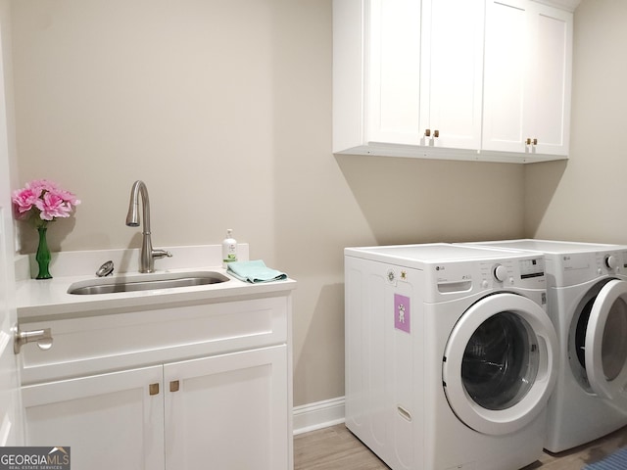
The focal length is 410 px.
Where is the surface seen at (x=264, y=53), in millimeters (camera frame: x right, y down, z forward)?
(-246, -902, 2043)

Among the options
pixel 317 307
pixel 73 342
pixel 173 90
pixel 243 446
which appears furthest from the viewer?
pixel 317 307

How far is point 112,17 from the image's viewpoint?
1.75m

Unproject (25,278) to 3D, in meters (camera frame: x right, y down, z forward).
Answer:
(-1.10, 0.17, 1.58)

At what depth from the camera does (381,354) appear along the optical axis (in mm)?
1883

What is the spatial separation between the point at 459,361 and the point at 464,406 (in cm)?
18

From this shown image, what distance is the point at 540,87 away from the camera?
2.37 m

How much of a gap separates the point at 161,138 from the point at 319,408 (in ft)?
5.25

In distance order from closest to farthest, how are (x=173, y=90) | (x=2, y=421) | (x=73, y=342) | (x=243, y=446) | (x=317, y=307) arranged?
(x=2, y=421) → (x=73, y=342) → (x=243, y=446) → (x=173, y=90) → (x=317, y=307)

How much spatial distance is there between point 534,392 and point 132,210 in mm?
1803

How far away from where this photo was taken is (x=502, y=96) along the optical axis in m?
2.22

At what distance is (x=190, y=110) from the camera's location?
190 cm

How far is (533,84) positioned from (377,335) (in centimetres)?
168

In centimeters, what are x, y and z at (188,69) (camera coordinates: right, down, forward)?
(-57, -76, 189)

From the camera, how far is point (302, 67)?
2133mm

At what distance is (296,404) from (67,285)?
4.18 ft

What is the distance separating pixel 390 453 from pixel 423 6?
208cm

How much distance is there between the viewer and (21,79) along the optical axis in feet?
5.30

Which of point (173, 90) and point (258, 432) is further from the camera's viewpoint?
point (173, 90)

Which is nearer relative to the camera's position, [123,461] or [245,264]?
[123,461]

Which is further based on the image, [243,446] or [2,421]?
[243,446]

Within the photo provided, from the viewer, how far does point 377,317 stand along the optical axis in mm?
1896

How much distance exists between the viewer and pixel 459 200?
8.64 feet
